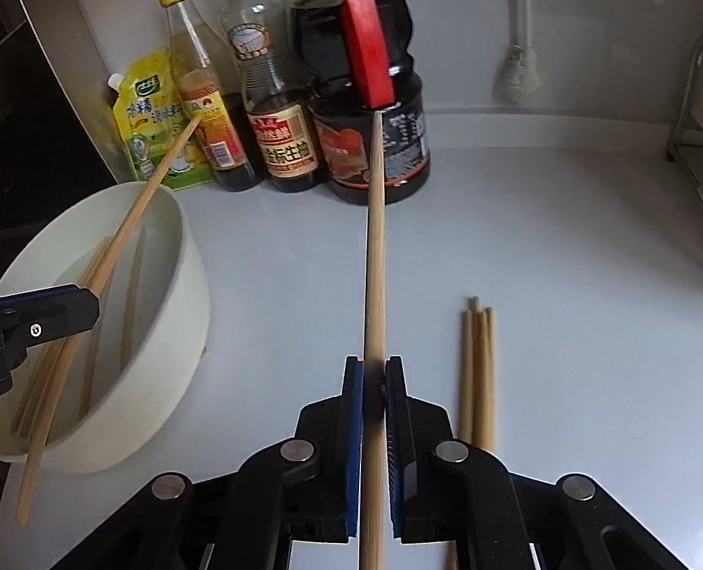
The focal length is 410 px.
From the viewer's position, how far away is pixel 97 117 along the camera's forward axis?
0.399 meters

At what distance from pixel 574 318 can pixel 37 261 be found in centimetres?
53.2

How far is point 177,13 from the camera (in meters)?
0.289

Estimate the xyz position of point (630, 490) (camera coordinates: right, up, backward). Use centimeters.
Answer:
(16.8, -12.7, -18.1)

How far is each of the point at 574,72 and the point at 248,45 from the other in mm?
310

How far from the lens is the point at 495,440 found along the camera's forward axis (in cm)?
22.4

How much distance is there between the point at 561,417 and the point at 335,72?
0.301 meters

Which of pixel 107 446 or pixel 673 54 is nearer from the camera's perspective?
pixel 107 446

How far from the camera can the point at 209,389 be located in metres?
0.291

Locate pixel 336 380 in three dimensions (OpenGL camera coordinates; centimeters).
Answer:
(-1.0, -6.6, -27.6)

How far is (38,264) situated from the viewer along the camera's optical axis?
36.3 cm

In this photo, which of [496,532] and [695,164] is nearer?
[496,532]

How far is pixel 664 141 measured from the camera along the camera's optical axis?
0.335 meters

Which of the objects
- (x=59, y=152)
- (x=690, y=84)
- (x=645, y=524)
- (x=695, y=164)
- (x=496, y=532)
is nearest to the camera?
(x=496, y=532)

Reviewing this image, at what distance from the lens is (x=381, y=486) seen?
11.0cm

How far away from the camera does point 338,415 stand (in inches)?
3.63

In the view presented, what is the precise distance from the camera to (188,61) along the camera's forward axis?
0.323 metres

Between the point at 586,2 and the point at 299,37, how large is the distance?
26.6cm

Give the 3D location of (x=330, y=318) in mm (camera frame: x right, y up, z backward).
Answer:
(-16, -25, -309)

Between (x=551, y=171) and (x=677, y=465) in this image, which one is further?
(x=551, y=171)

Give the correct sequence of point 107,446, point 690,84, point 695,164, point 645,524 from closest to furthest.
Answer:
point 645,524
point 107,446
point 690,84
point 695,164

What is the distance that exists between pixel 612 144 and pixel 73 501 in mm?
628

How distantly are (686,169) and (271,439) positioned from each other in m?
0.464
